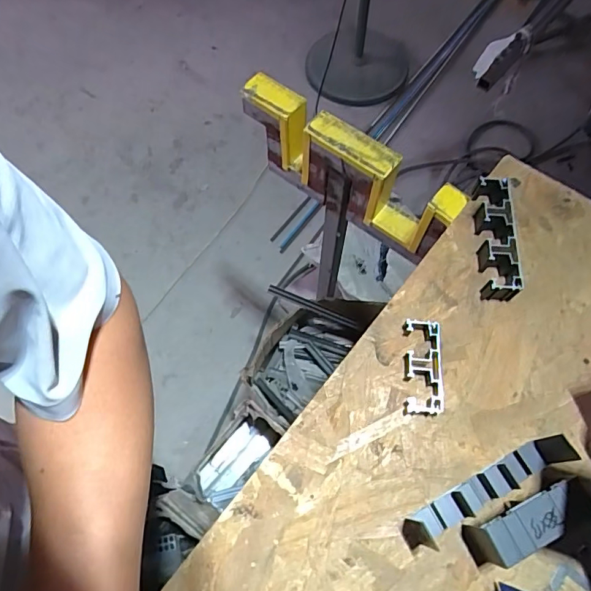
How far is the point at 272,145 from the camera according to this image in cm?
67.1

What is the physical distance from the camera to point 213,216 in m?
1.638

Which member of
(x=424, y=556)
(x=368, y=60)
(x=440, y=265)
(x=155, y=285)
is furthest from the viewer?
(x=368, y=60)

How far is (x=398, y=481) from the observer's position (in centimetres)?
42.0

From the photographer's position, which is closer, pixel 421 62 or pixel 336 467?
pixel 336 467

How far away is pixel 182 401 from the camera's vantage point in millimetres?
1345

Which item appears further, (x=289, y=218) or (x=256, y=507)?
(x=289, y=218)

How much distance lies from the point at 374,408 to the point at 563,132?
65.86 inches

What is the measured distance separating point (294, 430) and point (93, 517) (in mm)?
213

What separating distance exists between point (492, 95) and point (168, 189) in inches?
43.81

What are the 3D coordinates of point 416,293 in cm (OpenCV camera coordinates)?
(12.8, -0.2, 49.0)

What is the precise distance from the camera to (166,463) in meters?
1.310

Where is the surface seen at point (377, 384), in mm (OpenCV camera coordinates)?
(80, 87, 457)

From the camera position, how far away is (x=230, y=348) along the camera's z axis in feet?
4.646

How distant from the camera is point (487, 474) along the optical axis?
42.1cm

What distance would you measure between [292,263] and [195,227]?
0.400 metres

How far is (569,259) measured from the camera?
516 mm

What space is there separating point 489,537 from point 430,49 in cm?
191.4

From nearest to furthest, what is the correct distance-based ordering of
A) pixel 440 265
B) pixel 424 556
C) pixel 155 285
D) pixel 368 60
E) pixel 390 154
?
1. pixel 424 556
2. pixel 440 265
3. pixel 390 154
4. pixel 155 285
5. pixel 368 60

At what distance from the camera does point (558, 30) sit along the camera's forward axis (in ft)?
6.072

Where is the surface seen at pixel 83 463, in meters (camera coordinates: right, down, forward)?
(-0.120, 0.095, 0.263)

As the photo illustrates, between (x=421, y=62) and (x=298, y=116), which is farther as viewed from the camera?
(x=421, y=62)

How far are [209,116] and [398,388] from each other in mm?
1670
